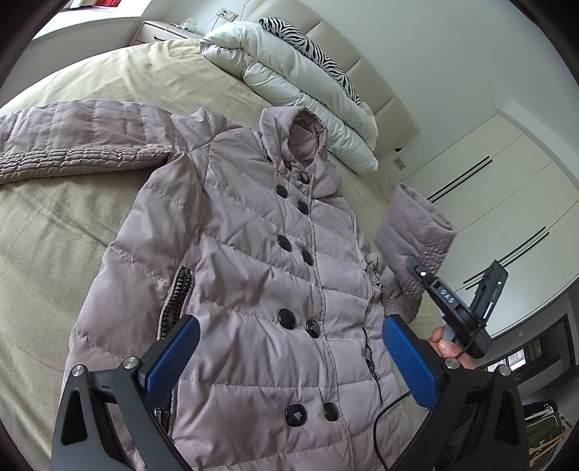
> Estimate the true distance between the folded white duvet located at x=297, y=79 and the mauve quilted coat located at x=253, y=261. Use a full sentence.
The vector from the folded white duvet located at x=297, y=79 to the mauve quilted coat located at x=253, y=261 has a length of 78.9 cm.
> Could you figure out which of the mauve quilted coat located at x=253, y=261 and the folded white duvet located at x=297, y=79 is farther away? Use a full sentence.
Of the mauve quilted coat located at x=253, y=261 and the folded white duvet located at x=297, y=79, the one with the larger depth is the folded white duvet.
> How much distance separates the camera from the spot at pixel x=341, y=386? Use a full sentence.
The depth of the spot at pixel x=341, y=386 is 23.3 cm.
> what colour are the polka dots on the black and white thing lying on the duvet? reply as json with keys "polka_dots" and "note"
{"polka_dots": false, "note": "it has black and white zebra-like stripes, not polka dots"}
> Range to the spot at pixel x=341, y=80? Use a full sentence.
The distance between the lens and the spot at pixel x=341, y=80 is 71.1 cm.
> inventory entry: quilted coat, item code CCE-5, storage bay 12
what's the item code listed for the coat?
the coat's item code is CCE-5.
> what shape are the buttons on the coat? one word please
round
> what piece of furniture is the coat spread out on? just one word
bed
